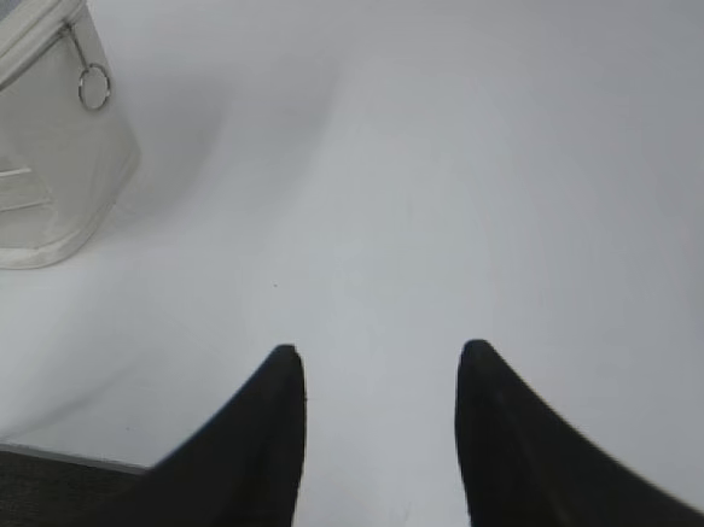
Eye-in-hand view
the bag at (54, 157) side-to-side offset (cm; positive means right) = -19.2
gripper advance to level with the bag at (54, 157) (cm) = 26.0
